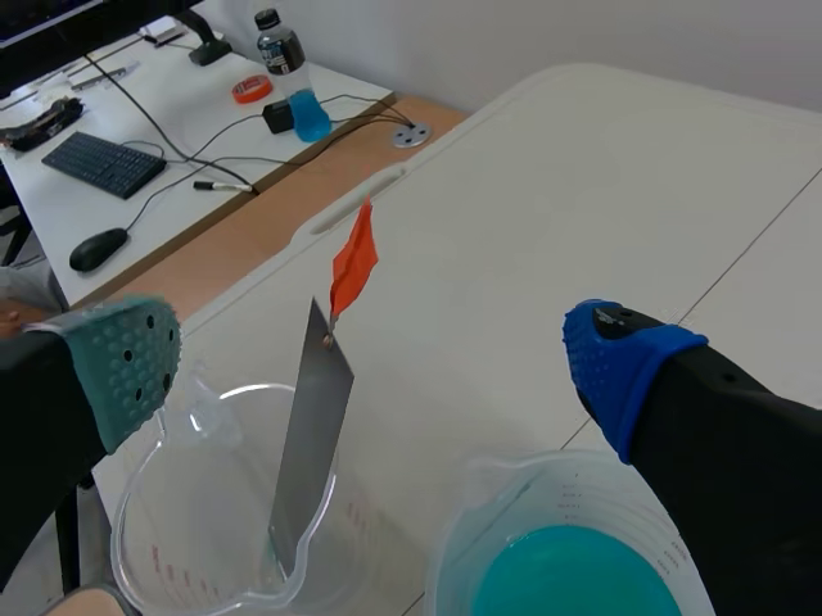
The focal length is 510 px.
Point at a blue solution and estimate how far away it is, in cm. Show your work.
Pixel: (560, 570)
Edge pixels: (488, 571), (654, 571)
Size in the image = 654 − 488 = 166 px
True size ≈ 6.4 cm
Depth = focal length × true size / size in the image = 510 × 6.4 / 166 = 19.7 cm
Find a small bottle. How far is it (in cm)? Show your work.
Pixel: (278, 44)
Edge pixels: (274, 81), (307, 69)
Size in the image = √((307 − 274)² + (81 − 69)²) = 35 px
True size ≈ 5.9 cm
Depth = focal length × true size / size in the image = 510 × 5.9 / 35 = 86.0 cm
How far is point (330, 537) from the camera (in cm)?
25.8
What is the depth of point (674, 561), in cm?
17.2
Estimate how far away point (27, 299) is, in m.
0.904
